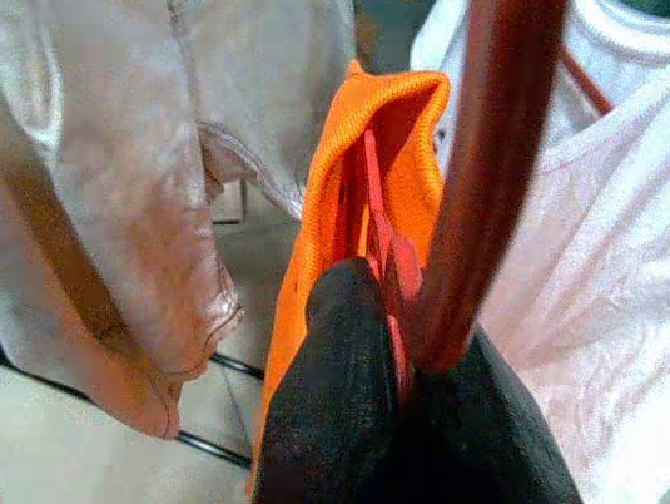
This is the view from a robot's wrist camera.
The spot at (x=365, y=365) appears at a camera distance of 6.3 centimetres.
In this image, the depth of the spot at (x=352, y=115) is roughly 11.2 centimetres.
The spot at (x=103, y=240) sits 31.3 centimetres from the camera.
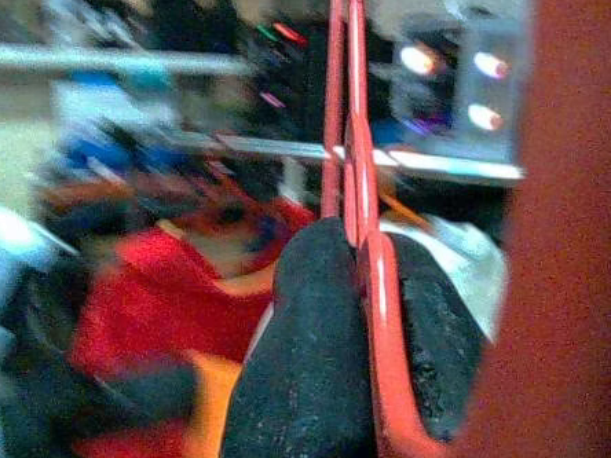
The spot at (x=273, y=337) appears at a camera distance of 6.7 centimetres.
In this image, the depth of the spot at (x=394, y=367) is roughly 6.2 centimetres.
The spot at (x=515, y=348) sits 5.5 centimetres from the camera.
